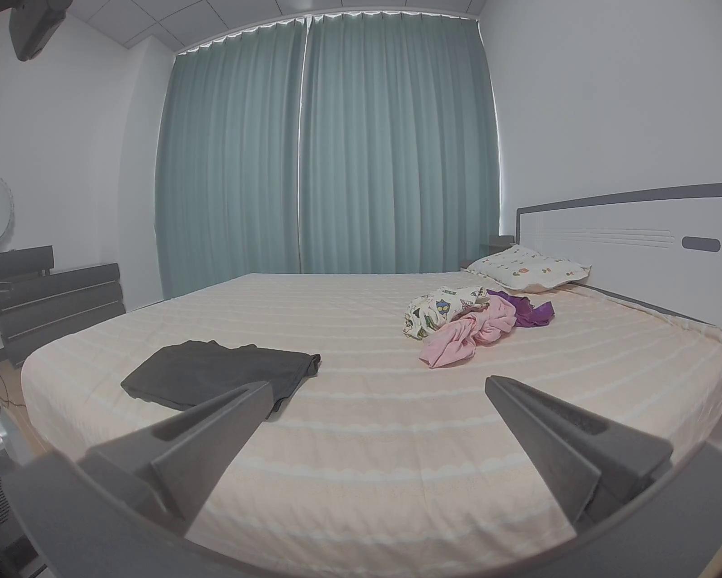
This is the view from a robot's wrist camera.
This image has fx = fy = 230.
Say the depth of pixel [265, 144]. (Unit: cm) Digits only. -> 173.0
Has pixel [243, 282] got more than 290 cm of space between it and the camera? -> No
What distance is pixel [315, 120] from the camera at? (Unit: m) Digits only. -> 1.660
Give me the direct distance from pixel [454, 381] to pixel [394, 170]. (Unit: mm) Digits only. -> 1740
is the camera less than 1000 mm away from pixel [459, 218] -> No
